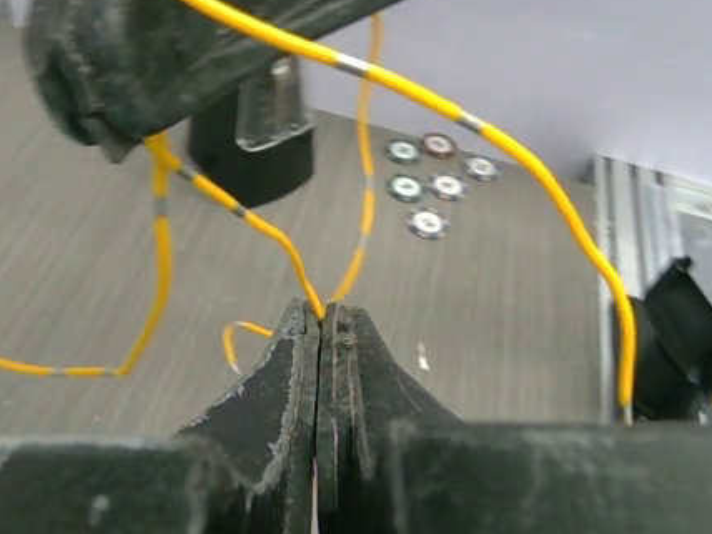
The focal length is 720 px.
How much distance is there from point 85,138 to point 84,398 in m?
0.495

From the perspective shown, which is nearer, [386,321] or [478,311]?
[386,321]

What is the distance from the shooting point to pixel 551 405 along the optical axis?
1.947 feet

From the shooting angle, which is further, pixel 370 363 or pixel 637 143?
pixel 637 143

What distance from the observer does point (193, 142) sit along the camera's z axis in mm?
696

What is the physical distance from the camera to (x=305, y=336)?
0.120 meters

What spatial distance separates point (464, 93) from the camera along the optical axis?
0.798 metres

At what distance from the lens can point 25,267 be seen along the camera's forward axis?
58.9 cm

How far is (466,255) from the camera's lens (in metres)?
0.687

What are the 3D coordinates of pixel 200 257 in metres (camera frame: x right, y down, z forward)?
(-0.137, -0.009, 0.629)

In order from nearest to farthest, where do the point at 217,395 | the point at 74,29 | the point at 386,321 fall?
the point at 74,29
the point at 217,395
the point at 386,321

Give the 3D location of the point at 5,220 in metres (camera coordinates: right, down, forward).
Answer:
(-0.304, -0.041, 0.615)

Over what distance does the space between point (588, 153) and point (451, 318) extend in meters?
0.315

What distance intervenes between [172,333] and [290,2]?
51.6 centimetres

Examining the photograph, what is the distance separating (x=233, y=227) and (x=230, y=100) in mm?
113

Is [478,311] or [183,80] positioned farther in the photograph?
[478,311]

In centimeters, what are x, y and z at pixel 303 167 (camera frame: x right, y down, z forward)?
(-5.1, -9.8, 69.6)

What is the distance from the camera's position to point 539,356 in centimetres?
62.3

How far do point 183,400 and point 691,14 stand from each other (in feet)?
1.928

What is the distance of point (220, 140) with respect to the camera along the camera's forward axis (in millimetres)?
656

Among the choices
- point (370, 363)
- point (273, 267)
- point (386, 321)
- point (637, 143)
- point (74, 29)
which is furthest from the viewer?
point (637, 143)

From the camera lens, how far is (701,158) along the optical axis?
0.800 m

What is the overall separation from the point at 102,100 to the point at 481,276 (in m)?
0.623
